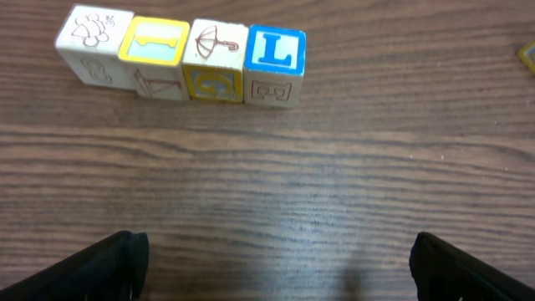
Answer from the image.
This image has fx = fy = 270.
Counting only the direction the gripper points, the umbrella cube at (214, 53) is ahead of the jaw tips by 7.0 cm.
Lining up the fingers on the umbrella cube at (214, 53) means moving them 2.6 cm left and 5.7 cm up.
